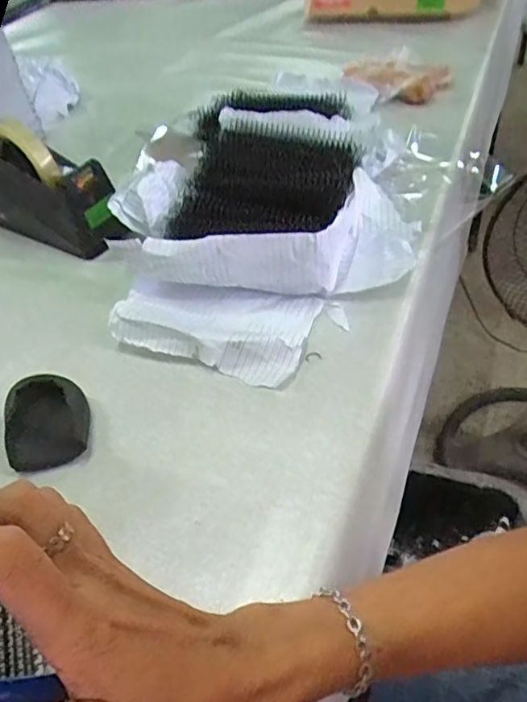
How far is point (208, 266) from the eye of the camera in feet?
1.655

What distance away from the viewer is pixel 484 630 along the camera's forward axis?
27.6 centimetres

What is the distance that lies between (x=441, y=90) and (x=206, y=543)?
2.281 feet

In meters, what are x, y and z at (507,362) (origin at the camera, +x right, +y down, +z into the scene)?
(0.611, 0.029, 1.405)

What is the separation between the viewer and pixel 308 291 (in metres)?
0.524

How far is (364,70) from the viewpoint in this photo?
84.1 centimetres

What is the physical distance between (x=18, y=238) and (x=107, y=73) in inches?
37.73

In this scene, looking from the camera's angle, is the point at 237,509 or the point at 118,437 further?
the point at 118,437

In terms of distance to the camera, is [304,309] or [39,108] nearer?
[304,309]

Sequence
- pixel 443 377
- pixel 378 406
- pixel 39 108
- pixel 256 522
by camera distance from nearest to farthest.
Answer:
pixel 256 522
pixel 378 406
pixel 39 108
pixel 443 377

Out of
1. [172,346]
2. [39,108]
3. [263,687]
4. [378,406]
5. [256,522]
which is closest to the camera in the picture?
[263,687]

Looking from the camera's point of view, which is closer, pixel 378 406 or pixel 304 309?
pixel 378 406

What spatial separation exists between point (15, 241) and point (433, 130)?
1.731 ft

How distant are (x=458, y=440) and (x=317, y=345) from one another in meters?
0.933

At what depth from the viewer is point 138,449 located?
0.445m

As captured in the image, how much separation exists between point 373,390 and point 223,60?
2.693 feet

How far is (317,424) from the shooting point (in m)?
0.437

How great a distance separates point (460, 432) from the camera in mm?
1315

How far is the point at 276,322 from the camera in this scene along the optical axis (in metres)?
0.503

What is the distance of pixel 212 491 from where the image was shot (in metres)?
0.409

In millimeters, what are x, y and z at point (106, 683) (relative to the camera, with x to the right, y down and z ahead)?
(-55, 116, 196)

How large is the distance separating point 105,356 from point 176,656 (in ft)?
1.131

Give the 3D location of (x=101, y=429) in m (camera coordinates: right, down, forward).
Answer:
(-0.133, 0.065, 0.462)
